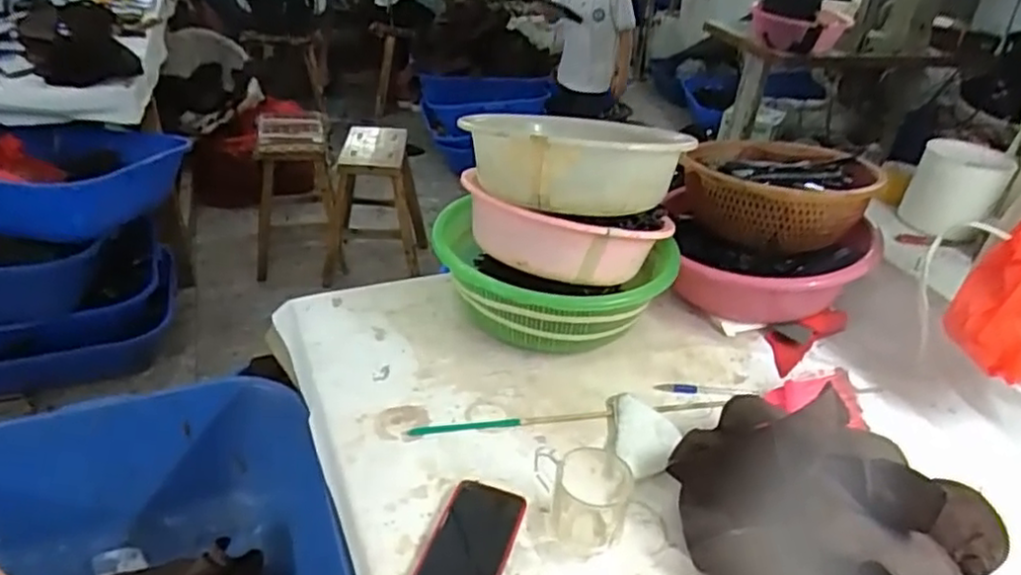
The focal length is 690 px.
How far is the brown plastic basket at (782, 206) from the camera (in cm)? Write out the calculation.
Endpoints: (680, 163), (886, 181)
True size ~ 31.2 cm
Size in the image = sqrt((886 - 680)**2 + (181 - 163)**2) = 207 px
Distance = focal length * true size / size in the image = 690 * 31.2 / 207 = 104.0 cm
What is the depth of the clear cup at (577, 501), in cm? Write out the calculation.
Endpoints: (585, 446), (585, 556)
True size ~ 11.0 cm
Size in the image = 556 - 446 = 110 px
Distance = focal length * true size / size in the image = 690 * 11.0 / 110 = 69.0 cm
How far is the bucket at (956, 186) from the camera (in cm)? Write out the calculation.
Endpoints: (975, 143), (933, 236)
True size ~ 16.9 cm
Size in the image = sqrt((975 - 933)**2 + (236 - 143)**2) = 102 px
Distance = focal length * true size / size in the image = 690 * 16.9 / 102 = 114.3 cm
